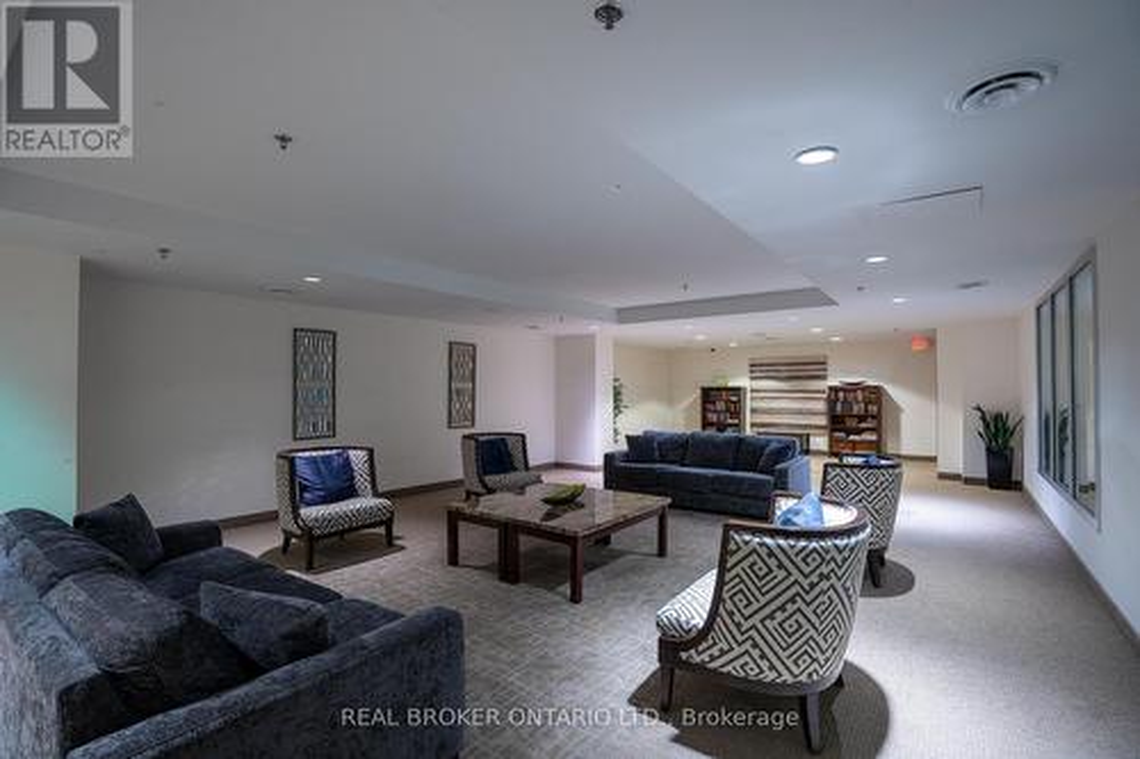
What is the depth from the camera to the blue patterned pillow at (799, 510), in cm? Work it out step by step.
Edges: (775, 517), (824, 517)
Real span across the line of sight ≈ 22.2 cm
Span in pixels = 824 − 775 = 49 px
Focal length ≈ 550 px
Depth = focal length × real span ÷ span in pixels = 550 × 22.2 ÷ 49 = 249.2 cm
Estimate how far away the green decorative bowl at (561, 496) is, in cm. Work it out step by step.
Edges: (542, 498), (584, 492)
Real span across the line of sight ≈ 35.0 cm
Span in pixels = √((584 − 542)² + (498 − 492)²) = 42 px
Depth = focal length × real span ÷ span in pixels = 550 × 35.0 ÷ 42 = 458.3 cm
